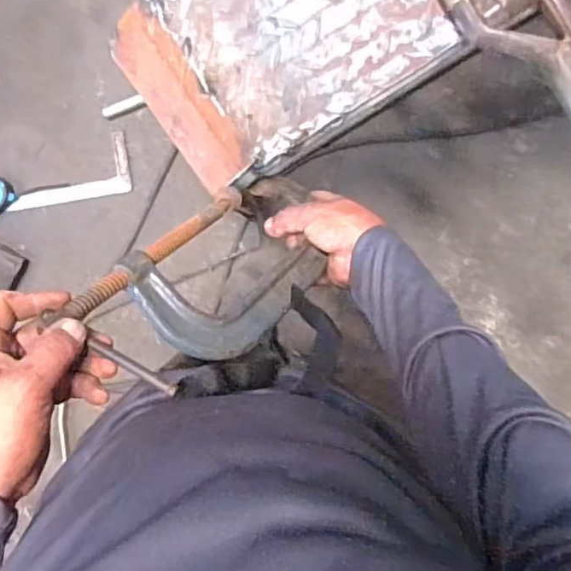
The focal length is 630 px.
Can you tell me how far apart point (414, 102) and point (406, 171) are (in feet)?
0.49

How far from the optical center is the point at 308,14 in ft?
1.86

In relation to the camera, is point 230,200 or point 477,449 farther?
point 230,200

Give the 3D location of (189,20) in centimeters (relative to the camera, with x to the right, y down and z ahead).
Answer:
(-9.1, -24.6, 56.6)

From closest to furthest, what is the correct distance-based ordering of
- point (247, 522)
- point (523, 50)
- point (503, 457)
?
point (247, 522), point (503, 457), point (523, 50)

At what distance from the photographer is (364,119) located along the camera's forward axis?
4.438ft

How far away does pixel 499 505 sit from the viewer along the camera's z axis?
1.270 ft

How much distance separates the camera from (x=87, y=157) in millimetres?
1368

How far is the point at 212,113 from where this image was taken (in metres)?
0.57

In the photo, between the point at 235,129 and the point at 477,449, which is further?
the point at 235,129

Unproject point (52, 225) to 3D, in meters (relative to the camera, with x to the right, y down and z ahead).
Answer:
(-0.540, -0.140, 1.384)

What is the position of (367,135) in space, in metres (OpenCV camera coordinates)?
(0.165, -0.324, 1.374)

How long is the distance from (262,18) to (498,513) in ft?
1.44

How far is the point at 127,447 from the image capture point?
35.7cm

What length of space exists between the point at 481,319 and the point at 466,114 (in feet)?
1.41

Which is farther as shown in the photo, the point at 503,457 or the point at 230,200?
the point at 230,200

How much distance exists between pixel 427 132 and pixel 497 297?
375 mm

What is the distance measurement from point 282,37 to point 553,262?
1012 millimetres

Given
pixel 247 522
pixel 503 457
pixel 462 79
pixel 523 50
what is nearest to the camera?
pixel 247 522

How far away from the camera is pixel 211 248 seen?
1383mm

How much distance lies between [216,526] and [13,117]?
1320mm

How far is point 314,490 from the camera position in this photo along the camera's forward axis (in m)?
0.30

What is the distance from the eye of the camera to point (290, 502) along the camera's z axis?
29.0 cm
